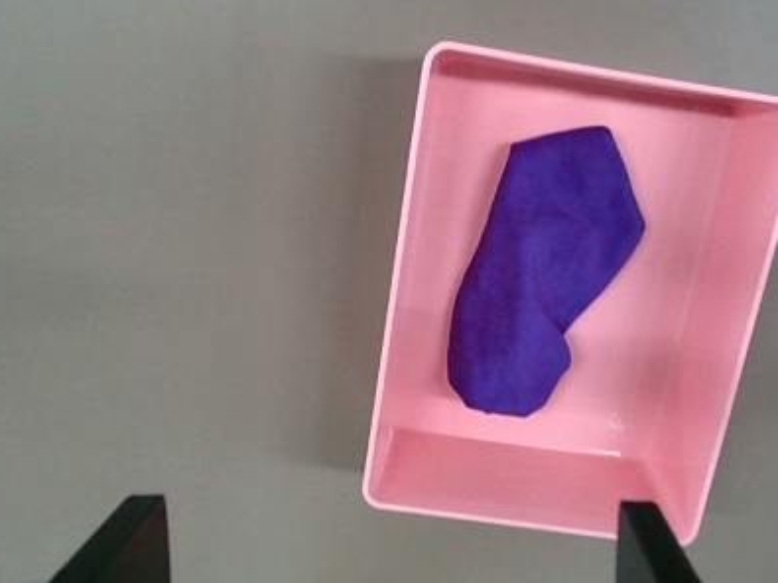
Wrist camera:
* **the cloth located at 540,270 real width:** 9.9 centimetres
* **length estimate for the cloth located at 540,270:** 22.8 centimetres
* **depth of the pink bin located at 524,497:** 56.6 centimetres
